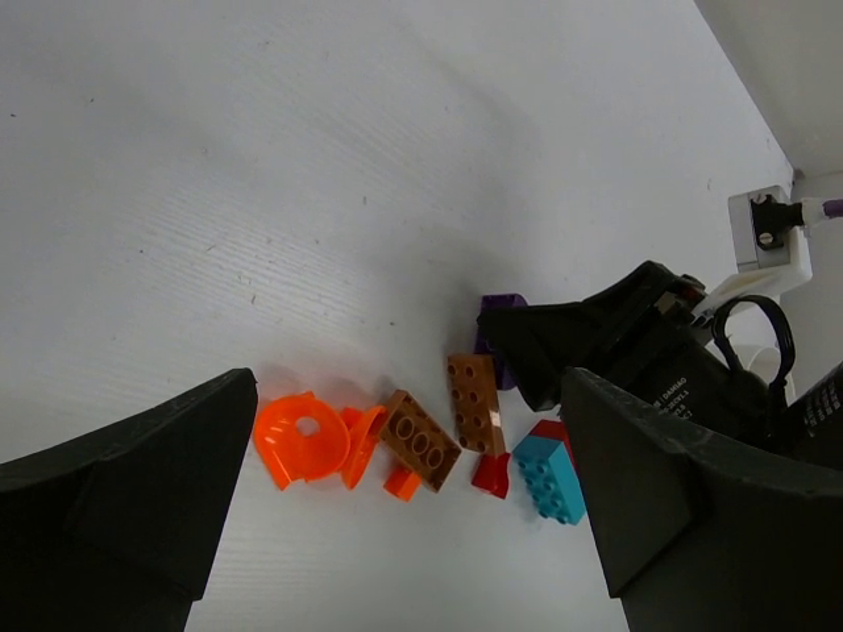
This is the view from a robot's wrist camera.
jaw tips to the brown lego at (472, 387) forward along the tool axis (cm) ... 9
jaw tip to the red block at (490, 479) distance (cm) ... 22
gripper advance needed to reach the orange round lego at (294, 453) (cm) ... 3
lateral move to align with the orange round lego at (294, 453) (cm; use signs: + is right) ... -6
